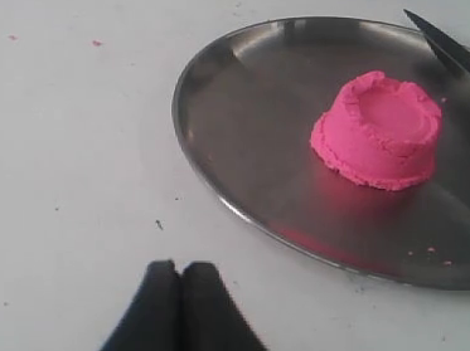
A grasp on the pink dough requires a jaw opening of about 2.6in.
From where the picture was taken, the pink dough is about 13.8in away.
